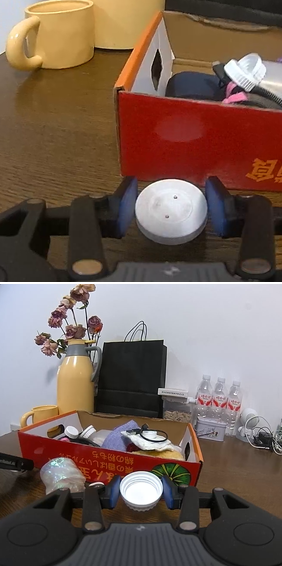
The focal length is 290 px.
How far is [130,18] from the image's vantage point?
0.384 meters

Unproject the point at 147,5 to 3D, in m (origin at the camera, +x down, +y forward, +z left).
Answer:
(-0.196, 0.385, -0.007)

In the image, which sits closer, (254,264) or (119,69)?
(254,264)

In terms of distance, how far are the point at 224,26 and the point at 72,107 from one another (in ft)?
0.697

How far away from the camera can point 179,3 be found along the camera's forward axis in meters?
0.489

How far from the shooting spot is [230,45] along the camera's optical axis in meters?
0.347

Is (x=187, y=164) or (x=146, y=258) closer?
(x=146, y=258)

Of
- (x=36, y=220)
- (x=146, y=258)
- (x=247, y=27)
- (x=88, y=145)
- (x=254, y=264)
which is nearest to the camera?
(x=254, y=264)

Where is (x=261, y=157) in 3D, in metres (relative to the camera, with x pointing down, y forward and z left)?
(0.012, 0.172, -0.076)

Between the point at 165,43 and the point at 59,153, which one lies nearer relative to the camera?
the point at 59,153

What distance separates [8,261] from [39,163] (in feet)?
0.539

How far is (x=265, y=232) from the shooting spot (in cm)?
7.4

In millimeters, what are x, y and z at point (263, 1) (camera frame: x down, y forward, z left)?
(-251, 441, -219)

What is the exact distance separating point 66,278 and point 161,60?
263 millimetres

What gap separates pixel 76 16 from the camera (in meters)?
0.326

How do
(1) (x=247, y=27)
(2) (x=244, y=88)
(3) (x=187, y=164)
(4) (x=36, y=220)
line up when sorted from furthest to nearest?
(1) (x=247, y=27), (2) (x=244, y=88), (3) (x=187, y=164), (4) (x=36, y=220)

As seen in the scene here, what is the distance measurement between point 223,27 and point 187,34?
0.048 metres

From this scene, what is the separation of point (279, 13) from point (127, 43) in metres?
0.289

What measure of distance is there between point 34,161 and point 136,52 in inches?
4.60

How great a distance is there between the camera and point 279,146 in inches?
6.43

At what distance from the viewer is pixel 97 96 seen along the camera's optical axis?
0.302 meters

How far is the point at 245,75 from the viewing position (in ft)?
0.709

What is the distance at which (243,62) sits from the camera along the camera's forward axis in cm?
24.8
